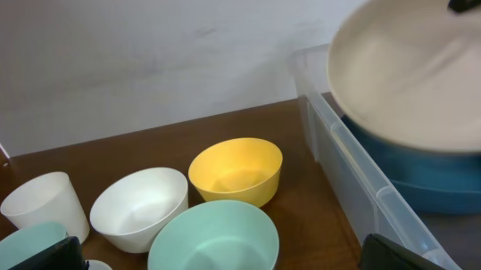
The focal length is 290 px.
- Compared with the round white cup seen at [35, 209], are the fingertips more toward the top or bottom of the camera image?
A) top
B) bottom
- B
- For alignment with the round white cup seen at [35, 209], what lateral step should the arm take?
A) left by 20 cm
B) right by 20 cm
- A
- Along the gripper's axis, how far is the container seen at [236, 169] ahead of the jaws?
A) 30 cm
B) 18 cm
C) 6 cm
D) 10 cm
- A
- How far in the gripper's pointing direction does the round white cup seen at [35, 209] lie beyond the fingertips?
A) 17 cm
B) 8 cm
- A
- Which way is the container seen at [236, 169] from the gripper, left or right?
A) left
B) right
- B
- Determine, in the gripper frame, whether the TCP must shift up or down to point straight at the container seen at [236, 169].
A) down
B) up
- A
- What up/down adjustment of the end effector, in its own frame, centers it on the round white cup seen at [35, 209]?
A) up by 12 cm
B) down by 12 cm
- B
